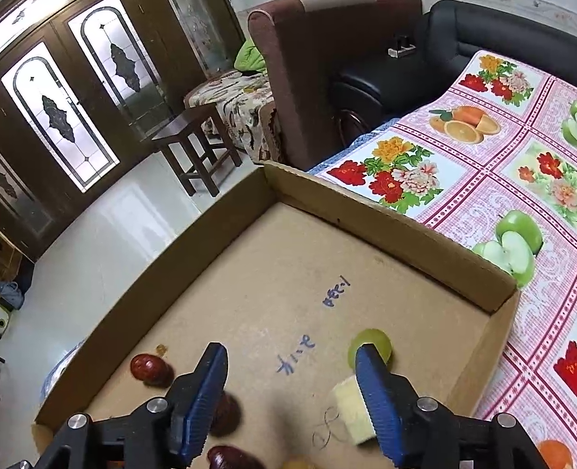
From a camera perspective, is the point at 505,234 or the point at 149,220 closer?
the point at 505,234

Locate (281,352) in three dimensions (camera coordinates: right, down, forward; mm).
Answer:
(-5, 70, 161)

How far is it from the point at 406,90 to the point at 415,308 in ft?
3.674

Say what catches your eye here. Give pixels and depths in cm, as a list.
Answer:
- green grape (371,335): 14.1 cm
- box (436,253): 15.1 cm
- brown armchair (320,61): 107.1 cm

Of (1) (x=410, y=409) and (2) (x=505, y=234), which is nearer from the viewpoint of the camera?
(1) (x=410, y=409)

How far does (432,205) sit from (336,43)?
3.826ft

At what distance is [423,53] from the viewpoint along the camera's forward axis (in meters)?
1.094

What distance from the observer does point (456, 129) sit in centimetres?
25.7

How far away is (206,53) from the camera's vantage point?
250.6 cm

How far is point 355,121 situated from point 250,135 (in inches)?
27.13

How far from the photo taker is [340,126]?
1299 mm

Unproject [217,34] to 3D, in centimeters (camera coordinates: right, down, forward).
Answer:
(-73.0, -214.8, 243.7)

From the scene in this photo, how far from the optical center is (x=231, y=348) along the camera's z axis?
0.171 metres

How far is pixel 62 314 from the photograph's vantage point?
5.094 feet

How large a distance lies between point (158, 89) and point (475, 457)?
311.3 centimetres

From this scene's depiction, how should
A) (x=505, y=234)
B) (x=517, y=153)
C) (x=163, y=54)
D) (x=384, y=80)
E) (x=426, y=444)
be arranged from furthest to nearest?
(x=163, y=54) → (x=384, y=80) → (x=517, y=153) → (x=505, y=234) → (x=426, y=444)

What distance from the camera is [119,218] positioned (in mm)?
2064

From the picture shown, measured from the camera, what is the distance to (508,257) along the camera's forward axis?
0.161m
